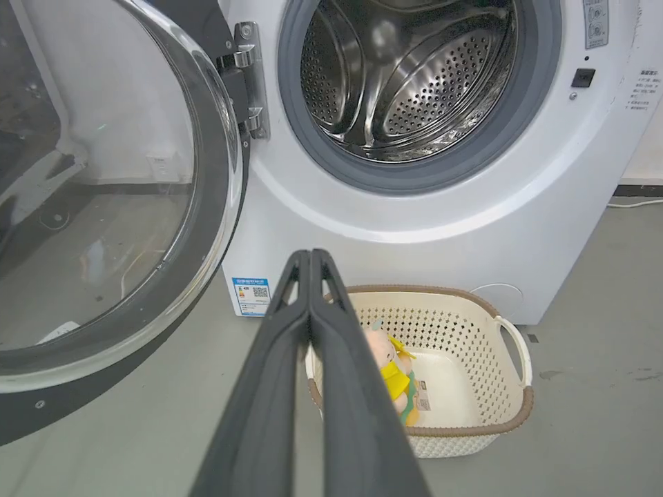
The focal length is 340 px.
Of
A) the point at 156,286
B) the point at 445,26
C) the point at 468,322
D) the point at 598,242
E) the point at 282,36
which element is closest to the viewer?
the point at 156,286

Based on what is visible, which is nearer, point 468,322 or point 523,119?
point 523,119

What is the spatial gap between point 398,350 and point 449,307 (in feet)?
0.424

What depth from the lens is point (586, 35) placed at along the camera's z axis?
375mm

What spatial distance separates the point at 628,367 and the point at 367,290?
52.3cm

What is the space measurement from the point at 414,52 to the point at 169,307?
0.723m

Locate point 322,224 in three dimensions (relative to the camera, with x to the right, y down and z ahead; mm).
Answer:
(-16, -38, 543)

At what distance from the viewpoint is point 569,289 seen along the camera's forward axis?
0.787m

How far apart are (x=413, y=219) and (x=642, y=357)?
0.547m

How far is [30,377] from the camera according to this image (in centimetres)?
20.5

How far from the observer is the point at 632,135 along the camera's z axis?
42.5cm

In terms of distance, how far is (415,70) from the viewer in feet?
2.443

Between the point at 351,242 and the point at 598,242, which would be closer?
the point at 351,242

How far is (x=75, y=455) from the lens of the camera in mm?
525

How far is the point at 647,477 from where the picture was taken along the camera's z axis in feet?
1.616

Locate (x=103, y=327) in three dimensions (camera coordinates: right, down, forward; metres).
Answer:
(-0.196, 0.068, 0.280)

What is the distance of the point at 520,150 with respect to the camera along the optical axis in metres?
0.468

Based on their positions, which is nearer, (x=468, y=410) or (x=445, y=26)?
(x=468, y=410)

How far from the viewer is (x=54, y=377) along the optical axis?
21.9cm

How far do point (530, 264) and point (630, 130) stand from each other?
0.781 feet

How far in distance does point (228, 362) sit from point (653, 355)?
82.7cm

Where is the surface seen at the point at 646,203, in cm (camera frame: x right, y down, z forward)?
(98.9, -14.0, 104.8)

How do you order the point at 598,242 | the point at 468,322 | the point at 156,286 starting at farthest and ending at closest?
the point at 598,242, the point at 468,322, the point at 156,286
